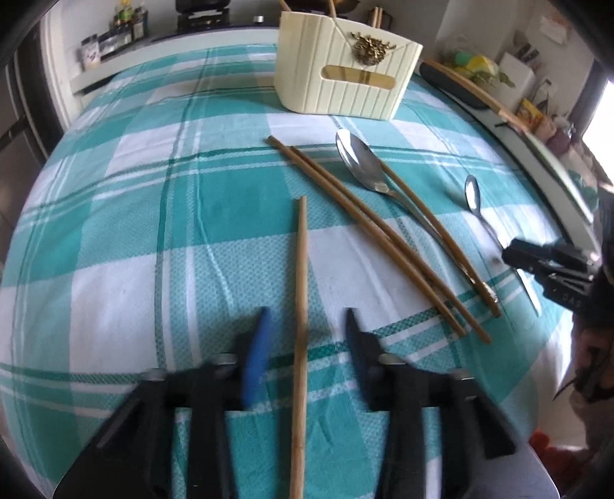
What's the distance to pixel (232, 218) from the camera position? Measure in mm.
Close to 157 millimetres.
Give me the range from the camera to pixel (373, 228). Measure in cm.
Around 16.6 centimetres.
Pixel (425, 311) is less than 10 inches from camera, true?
yes
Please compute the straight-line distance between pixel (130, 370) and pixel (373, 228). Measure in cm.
Straight line: 18.5 centimetres.
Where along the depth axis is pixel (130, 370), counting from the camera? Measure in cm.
9.6 centimetres, roughly.
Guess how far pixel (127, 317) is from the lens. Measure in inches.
Roughly 4.3 inches from the viewpoint.
